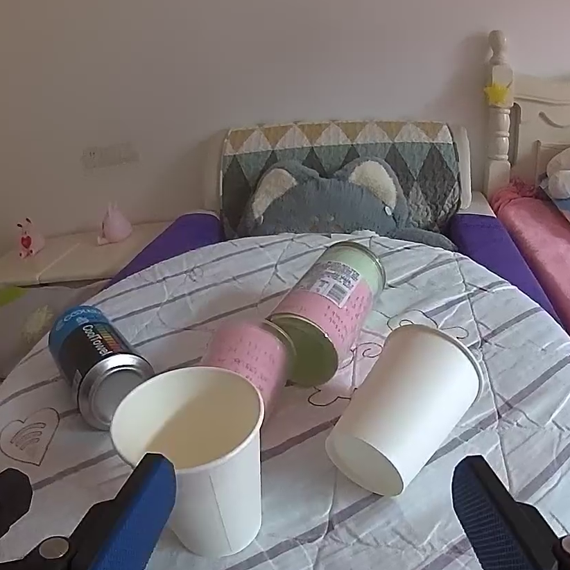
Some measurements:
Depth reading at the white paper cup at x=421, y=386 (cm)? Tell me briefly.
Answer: The estimated depth of the white paper cup at x=421, y=386 from the camera is 23.6 centimeters.
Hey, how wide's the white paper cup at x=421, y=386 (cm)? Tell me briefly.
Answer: The white paper cup at x=421, y=386 measures 5.8 centimeters across.
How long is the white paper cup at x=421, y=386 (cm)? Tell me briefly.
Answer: The estimated length of the white paper cup at x=421, y=386 is 10.3 centimeters.
